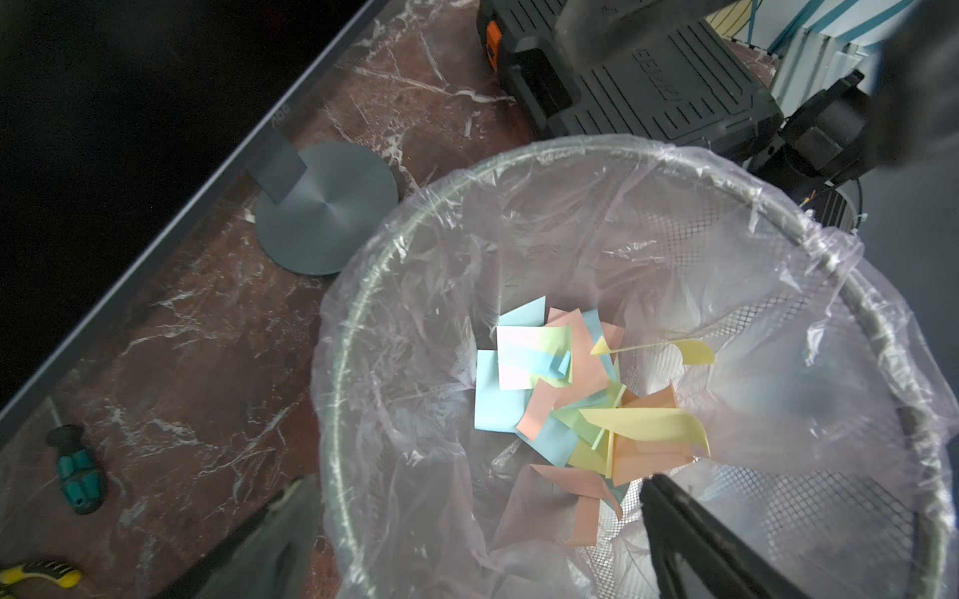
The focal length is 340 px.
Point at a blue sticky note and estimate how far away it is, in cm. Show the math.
Pixel: (501, 406)
Endpoints: (476, 390), (531, 392)
Apparent size = sqrt((531 - 476)^2 + (392 - 390)^2) = 55 px
Real size: about 4.9 cm
Depth = focal length * real size / apparent size = 340 * 4.9 / 55 = 30.3 cm
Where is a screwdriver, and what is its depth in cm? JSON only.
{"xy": [81, 477], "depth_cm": 35.8}
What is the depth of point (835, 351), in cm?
14.6
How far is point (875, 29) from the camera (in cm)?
52.0
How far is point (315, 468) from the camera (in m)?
0.377
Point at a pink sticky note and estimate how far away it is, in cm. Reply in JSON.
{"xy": [577, 481], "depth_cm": 29.0}
